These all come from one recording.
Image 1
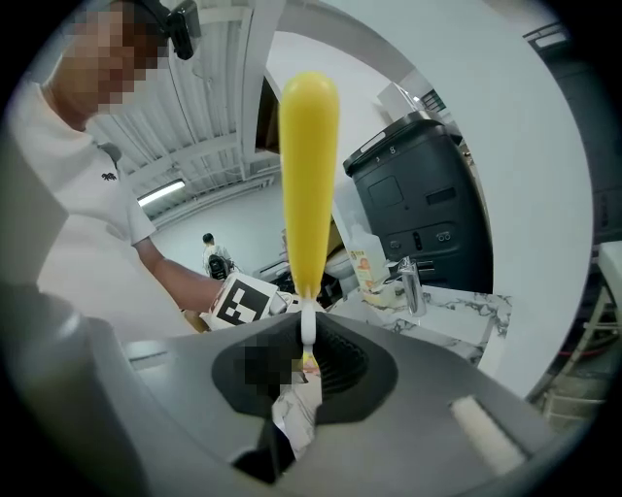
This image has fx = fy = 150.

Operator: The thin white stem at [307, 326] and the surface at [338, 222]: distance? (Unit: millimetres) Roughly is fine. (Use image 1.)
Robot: Measured in 3D, the distance from the thin white stem at [307, 326] to the surface at [338, 222] is 941 mm.
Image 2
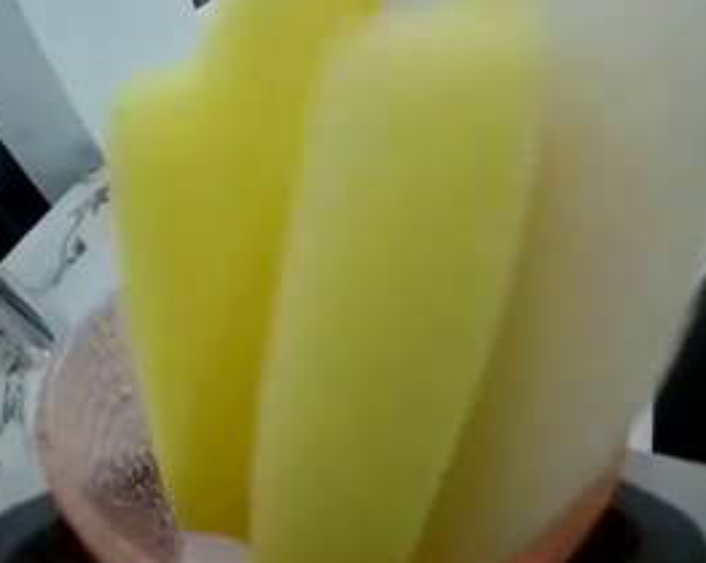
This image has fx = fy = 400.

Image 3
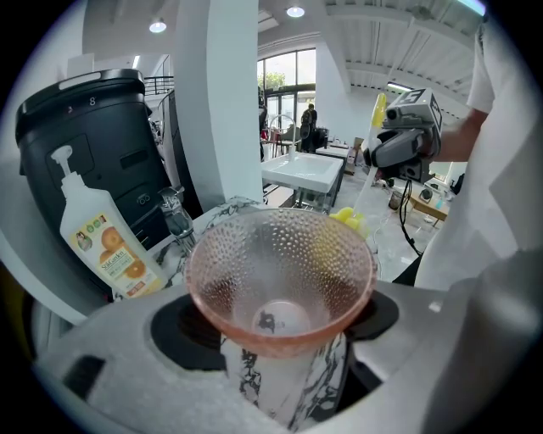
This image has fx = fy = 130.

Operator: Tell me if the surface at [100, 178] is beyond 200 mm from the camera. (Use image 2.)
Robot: yes
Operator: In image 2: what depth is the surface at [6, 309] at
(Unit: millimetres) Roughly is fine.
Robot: The camera sees the surface at [6, 309] at a depth of 225 mm.
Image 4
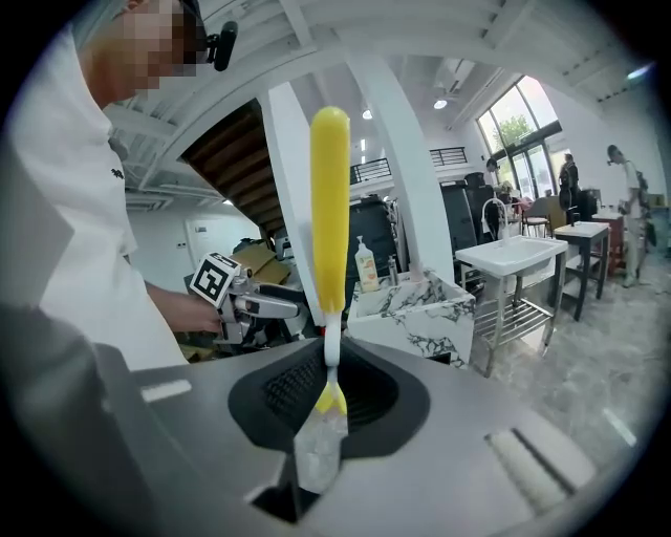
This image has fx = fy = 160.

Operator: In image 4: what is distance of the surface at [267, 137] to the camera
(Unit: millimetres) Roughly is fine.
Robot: The estimated depth of the surface at [267, 137] from the camera is 1073 mm.
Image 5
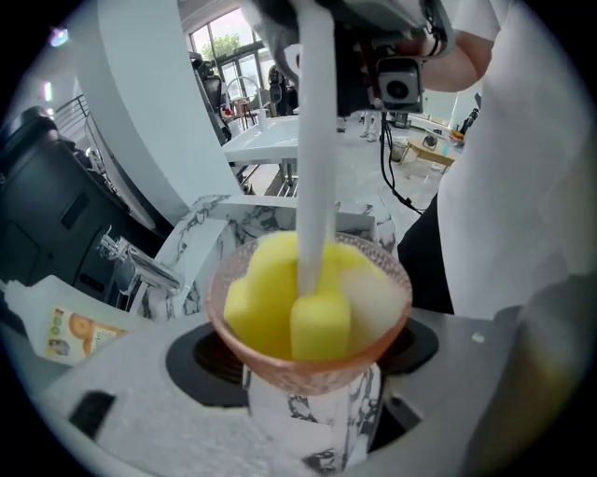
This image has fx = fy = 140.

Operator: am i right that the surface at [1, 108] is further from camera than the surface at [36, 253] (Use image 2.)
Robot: yes
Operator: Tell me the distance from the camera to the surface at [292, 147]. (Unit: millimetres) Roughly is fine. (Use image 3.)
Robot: The surface at [292, 147] sits 956 mm from the camera.
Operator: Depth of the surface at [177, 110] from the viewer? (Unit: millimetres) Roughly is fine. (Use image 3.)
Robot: The camera sees the surface at [177, 110] at a depth of 329 mm.
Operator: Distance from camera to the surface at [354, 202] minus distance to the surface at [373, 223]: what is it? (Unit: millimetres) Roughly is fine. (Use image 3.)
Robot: From the viewpoint, the surface at [354, 202] is farther than the surface at [373, 223] by approximately 447 mm.
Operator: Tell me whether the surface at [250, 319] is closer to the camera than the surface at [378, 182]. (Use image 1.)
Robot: yes
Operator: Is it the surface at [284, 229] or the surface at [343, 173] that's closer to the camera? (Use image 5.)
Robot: In the depth comparison of the surface at [284, 229] and the surface at [343, 173], the closer one is the surface at [284, 229].
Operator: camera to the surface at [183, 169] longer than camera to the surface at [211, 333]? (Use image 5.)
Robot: yes
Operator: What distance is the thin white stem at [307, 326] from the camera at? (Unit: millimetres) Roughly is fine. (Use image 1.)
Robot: From the lens, the thin white stem at [307, 326] is about 93 mm away.
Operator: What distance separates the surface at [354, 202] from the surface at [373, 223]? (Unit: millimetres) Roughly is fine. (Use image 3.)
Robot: The Euclidean distance from the surface at [354, 202] to the surface at [373, 223] measures 560 mm.
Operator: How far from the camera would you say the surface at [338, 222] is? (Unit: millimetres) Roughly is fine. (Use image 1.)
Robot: As far as I can tell, the surface at [338, 222] is 992 mm from the camera.
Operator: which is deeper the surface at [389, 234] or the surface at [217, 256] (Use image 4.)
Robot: As for the surface at [389, 234] and the surface at [217, 256], the farther away is the surface at [389, 234].
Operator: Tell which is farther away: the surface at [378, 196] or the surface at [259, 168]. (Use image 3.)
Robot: Of the two, the surface at [378, 196] and the surface at [259, 168], the farther is the surface at [378, 196].
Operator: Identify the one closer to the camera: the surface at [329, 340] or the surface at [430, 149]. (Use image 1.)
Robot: Between the surface at [329, 340] and the surface at [430, 149], the one closer to the camera is the surface at [329, 340].
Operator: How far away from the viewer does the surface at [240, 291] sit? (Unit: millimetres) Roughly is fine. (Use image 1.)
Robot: The distance between the camera and the surface at [240, 291] comes out to 166 mm.
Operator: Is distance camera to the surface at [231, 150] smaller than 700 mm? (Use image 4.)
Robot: no
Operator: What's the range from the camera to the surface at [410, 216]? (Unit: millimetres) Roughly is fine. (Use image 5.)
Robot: In camera coordinates, the surface at [410, 216] has a depth of 1234 mm.
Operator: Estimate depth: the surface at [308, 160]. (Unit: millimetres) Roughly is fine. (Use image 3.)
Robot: The z-distance from the camera to the surface at [308, 160] is 1030 mm.
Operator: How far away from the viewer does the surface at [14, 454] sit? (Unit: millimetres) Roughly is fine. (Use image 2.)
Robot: The range from the camera to the surface at [14, 454] is 220 mm.
